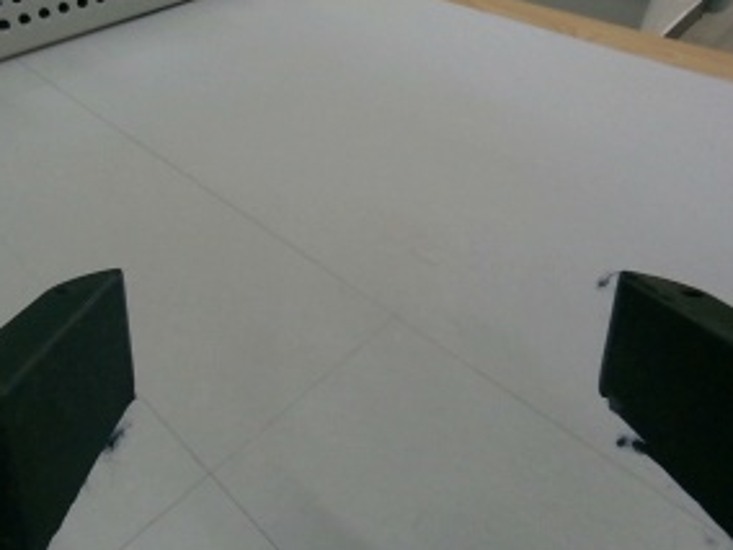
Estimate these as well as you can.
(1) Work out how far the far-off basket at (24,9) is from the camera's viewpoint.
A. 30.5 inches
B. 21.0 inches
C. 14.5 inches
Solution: C
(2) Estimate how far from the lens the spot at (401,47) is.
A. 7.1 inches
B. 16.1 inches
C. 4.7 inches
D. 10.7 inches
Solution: B
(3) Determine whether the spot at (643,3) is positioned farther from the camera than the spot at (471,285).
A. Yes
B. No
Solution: A
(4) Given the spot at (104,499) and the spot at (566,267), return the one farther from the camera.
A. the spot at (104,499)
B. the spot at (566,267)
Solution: B
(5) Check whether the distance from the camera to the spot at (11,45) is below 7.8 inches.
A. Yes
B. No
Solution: B
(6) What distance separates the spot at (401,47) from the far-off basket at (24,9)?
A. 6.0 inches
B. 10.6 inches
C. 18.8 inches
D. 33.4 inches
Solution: B
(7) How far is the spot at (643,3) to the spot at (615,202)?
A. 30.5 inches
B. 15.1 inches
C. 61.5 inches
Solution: C
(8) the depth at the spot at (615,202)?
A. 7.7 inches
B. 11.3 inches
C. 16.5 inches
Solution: B
